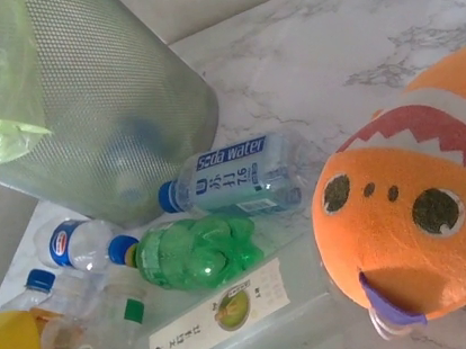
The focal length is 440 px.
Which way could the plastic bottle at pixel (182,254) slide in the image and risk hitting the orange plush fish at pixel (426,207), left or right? right
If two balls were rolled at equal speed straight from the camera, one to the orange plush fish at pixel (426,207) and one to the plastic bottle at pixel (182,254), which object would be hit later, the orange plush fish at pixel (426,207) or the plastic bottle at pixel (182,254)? the plastic bottle
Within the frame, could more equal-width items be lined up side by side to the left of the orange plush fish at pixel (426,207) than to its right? yes
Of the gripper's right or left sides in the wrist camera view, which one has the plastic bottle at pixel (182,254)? left
